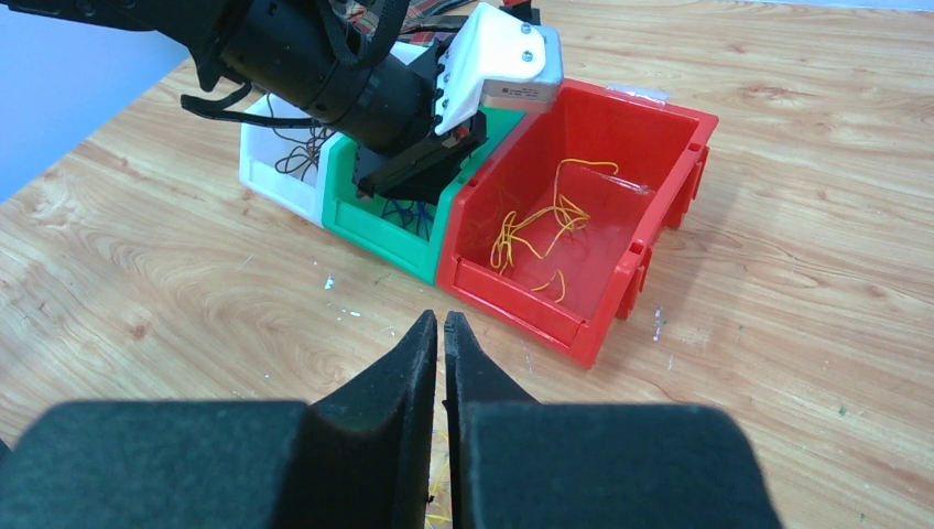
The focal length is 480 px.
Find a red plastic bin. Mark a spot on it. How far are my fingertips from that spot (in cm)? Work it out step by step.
Where the fingertips would meet: pixel (443, 324), depth ≈ 14.9 cm
Red plastic bin: pixel (605, 126), depth ≈ 35.6 cm
Ahead = object depth − fingertip depth = 35.6 − 14.9 = 20.7 cm
Right of the fingertips ≈ 11.3 cm
Down from the fingertips ≈ -12.2 cm
Total distance = √(ahead² + right² + down²) = √(20.7² + 11.3² + (-12.2)²) = 26.6 cm
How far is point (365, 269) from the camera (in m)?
0.39
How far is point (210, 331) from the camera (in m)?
0.39
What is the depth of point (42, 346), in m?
0.42
